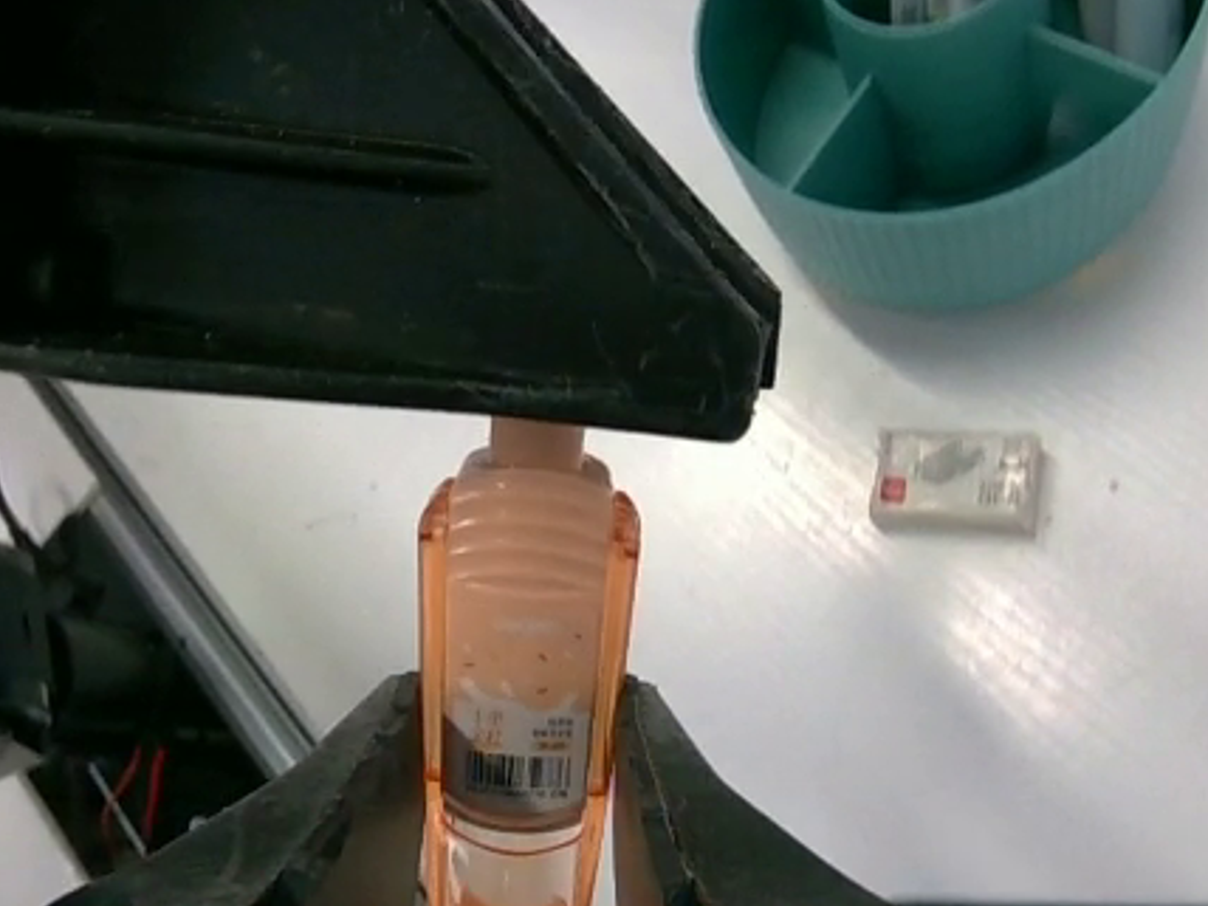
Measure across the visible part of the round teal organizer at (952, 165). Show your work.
Actual size ≈ 14.4 cm
Edges: (707, 104), (1189, 104)
Size in pixels = 1189 - 707 = 482 px
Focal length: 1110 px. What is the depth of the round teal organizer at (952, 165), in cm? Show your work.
Depth = focal length × actual size / size in pixels = 1110 × 14.4 / 482 = 33.2 cm
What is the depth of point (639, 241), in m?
0.113
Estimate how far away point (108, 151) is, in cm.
11.2
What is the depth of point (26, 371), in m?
0.112
